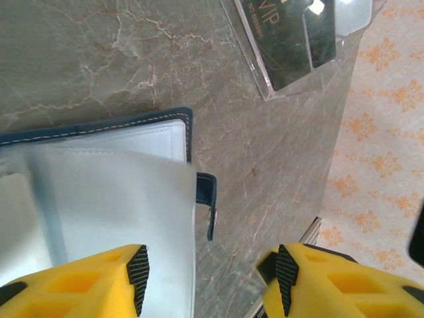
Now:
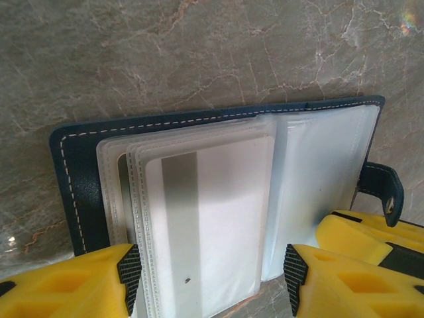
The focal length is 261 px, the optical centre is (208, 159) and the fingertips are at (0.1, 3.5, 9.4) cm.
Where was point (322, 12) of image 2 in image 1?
[73, 18]
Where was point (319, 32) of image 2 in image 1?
[77, 42]
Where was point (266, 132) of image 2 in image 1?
[7, 170]
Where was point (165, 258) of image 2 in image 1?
out of view
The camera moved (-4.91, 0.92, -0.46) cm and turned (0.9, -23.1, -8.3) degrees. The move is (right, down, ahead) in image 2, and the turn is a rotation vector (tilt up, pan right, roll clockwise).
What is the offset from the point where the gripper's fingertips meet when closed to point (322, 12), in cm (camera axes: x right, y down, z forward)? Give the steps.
Same point in image 1: (73, 18)
Lens distortion: small
With the camera's turn undone = (73, 18) rotated by (-0.9, 23.1, 8.3) degrees = (207, 28)
Disparity in x = 207 - 322 = -115 px
Pixels from centre = 207 - 208 = -1 px
Depth = (focal length * move right - pixels from centre * move ahead) / disparity = (261 * (-4.91) - (-1) * (-0.46)) / (-115) = (-1281.51 - 0.46) / (-115) = -1281.97 / (-115) = 11.1 cm
Right of the camera = (x - centre x) * depth / focal length = (322 - 208) * 11.1 / 261 = 4.8 cm
Down from the camera = (y - centre y) * depth / focal length = (12 - 159) * 11.1 / 261 = -6.3 cm
Offset = (right, down, depth) - fingertips = (4.8, -6.3, 11.1) - (0.1, 3.5, 9.4) = (4.7, -9.8, 1.7) cm
Between the fingers? no
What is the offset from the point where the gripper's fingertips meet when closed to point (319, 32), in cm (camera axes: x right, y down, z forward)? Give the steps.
Same point in image 1: (77, 42)
Lens distortion: small
With the camera's turn undone = (77, 42) rotated by (-0.9, 23.1, 8.3) degrees = (207, 49)
Disparity in x = 207 - 319 = -112 px
Pixels from centre = 207 - 208 = -1 px
Depth = (focal length * move right - pixels from centre * move ahead) / disparity = (261 * (-4.91) - (-1) * (-0.46)) / (-112) = (-1281.51 - 0.46) / (-112) = -1281.97 / (-112) = 11.4 cm
Right of the camera = (x - centre x) * depth / focal length = (319 - 208) * 11.4 / 261 = 4.8 cm
Down from the camera = (y - centre y) * depth / focal length = (32 - 159) * 11.4 / 261 = -5.5 cm
Offset = (right, down, depth) - fingertips = (4.8, -5.5, 11.4) - (0.1, 3.5, 9.4) = (4.7, -9.0, 2.0) cm
Between the fingers? no
